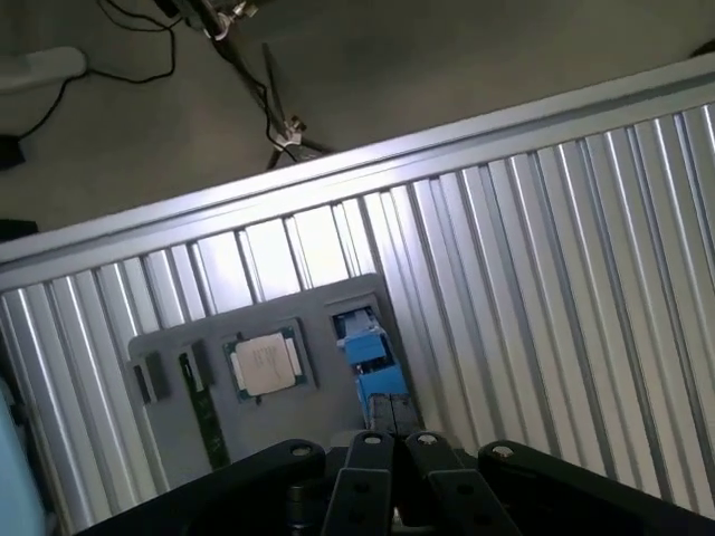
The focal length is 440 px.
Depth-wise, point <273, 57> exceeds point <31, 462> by 82.6 centimeters.
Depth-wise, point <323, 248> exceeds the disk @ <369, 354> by 16.3 centimeters.
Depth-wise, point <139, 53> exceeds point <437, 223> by 81.0 centimeters.
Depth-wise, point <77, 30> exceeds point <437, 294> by 80.8 centimeters.
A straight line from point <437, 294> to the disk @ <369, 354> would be 17.6 centimeters long.
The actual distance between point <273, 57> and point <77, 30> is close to 52.8 centimeters.
